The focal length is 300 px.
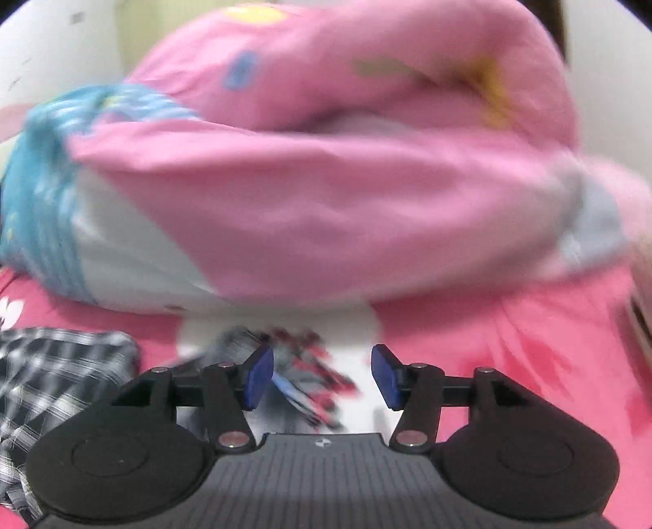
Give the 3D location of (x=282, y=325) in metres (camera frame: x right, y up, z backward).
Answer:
(-0.040, -0.043, -0.281)

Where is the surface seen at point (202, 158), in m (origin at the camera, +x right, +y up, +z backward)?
(-0.072, 0.072, -0.158)

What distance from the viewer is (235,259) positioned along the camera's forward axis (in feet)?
0.650

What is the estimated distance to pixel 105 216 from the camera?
192mm

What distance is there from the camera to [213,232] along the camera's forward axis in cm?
18.6

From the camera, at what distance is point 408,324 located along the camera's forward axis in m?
0.265

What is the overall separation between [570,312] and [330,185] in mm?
279

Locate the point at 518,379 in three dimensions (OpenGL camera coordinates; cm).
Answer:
(16.0, -8.2, -20.4)

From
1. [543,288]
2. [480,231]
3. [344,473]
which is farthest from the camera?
[543,288]

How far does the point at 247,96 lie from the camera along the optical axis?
0.272 meters

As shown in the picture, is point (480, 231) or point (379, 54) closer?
point (480, 231)

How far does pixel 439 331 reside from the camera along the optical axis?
0.255 meters

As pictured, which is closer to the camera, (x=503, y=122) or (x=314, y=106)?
(x=503, y=122)

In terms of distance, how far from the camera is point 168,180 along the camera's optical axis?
0.533 feet

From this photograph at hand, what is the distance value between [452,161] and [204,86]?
0.302 meters

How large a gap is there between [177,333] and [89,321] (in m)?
0.172

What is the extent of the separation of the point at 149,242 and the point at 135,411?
17.4 centimetres

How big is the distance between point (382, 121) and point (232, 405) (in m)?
0.310

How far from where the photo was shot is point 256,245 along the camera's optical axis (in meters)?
0.189

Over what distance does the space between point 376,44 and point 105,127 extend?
0.805 ft

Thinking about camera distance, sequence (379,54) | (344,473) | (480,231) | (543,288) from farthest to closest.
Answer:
(543,288) > (379,54) > (480,231) > (344,473)

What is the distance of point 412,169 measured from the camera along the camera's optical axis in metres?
0.165

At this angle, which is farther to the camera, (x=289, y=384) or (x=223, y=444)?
(x=289, y=384)
